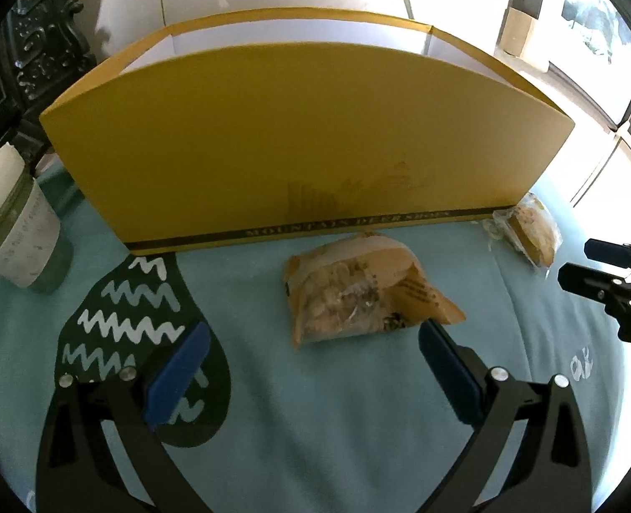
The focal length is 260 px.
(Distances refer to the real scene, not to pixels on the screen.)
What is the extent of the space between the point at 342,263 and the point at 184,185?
8.5 centimetres

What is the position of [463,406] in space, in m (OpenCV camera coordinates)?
(0.051, 0.052, 0.066)

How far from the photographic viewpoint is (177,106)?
0.238 ft

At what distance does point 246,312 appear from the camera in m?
0.140

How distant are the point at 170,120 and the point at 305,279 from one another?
96 millimetres

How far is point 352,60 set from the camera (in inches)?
2.77

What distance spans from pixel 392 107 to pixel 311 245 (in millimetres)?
98

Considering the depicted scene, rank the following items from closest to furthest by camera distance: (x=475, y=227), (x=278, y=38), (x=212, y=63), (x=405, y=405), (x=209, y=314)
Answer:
(x=212, y=63)
(x=405, y=405)
(x=209, y=314)
(x=475, y=227)
(x=278, y=38)

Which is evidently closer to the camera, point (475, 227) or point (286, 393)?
point (286, 393)

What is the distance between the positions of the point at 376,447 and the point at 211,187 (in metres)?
0.156

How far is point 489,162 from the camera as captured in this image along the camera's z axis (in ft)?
0.411

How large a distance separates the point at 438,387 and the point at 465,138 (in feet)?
0.449

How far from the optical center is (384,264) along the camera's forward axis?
11.8cm

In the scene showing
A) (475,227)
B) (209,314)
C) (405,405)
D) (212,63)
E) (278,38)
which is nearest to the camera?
(212,63)

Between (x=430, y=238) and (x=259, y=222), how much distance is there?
120mm

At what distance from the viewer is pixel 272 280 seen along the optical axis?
0.495 feet

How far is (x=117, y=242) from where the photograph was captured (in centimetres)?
15.5

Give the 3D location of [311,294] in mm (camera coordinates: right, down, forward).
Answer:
(-2, 18, 122)

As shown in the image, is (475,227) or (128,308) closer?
(128,308)

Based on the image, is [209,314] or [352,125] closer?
[352,125]

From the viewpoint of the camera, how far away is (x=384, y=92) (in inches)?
3.28

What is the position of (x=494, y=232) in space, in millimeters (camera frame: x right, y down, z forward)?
(153, -19, 180)

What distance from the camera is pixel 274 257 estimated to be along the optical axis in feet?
0.521
